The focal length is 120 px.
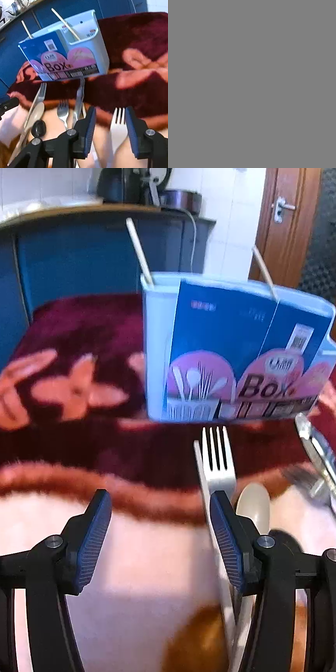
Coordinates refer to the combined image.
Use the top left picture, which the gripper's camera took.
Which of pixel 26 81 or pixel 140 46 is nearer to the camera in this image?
pixel 140 46

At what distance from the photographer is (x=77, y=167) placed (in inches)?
5.50

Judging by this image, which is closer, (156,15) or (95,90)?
(95,90)

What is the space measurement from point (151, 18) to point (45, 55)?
1.172 ft

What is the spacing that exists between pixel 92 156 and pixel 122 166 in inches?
1.68

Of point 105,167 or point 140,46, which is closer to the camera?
point 105,167

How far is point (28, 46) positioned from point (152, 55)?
0.880 feet

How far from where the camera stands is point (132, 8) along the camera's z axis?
98.5 cm

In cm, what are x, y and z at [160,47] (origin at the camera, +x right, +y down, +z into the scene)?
(16.7, -8.2, 22.2)

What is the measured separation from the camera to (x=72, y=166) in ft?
0.174

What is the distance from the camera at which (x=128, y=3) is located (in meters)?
0.926

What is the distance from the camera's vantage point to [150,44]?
23.7cm

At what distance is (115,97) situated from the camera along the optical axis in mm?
190

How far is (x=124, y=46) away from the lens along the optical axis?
0.273 m

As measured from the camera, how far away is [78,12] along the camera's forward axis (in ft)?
2.377

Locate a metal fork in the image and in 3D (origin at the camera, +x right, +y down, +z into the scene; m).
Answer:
[63, 112], at (-0.037, 0.048, 0.205)

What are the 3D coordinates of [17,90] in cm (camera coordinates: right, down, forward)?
(-21.6, 2.3, 34.5)

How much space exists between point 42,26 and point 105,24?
0.421 metres
